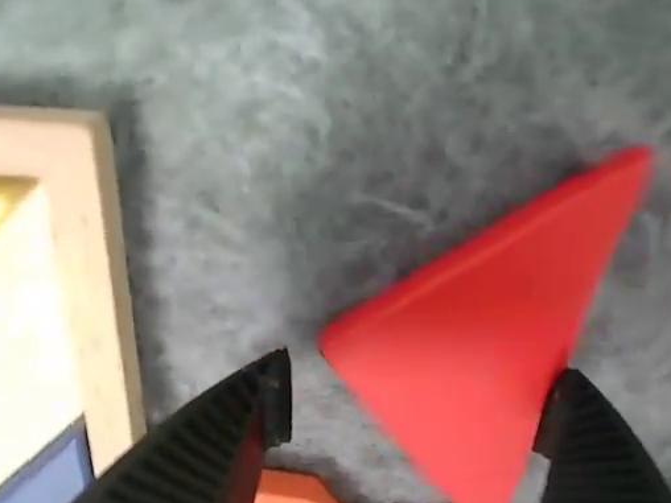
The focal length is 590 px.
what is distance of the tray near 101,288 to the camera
11.3 cm
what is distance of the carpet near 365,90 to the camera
10.5 cm
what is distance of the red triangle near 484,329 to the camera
11.6 cm
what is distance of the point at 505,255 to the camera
11.0 cm
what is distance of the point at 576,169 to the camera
11.0 cm
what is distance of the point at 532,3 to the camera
9.9 cm
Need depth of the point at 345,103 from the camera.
10.6 cm
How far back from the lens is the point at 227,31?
10.1 cm
